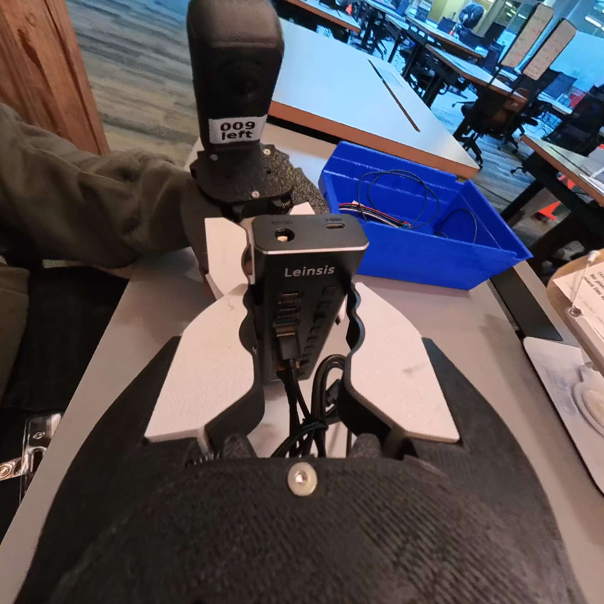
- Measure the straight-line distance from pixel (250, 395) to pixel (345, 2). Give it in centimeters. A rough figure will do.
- ~583 centimeters
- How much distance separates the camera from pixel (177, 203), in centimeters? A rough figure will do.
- ~25 centimeters
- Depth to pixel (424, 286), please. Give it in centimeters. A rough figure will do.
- ~43 centimeters
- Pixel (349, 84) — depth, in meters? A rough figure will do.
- ~0.90 meters
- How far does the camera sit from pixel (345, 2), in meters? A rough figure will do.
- ~3.76 meters
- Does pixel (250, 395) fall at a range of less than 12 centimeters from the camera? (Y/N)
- Y
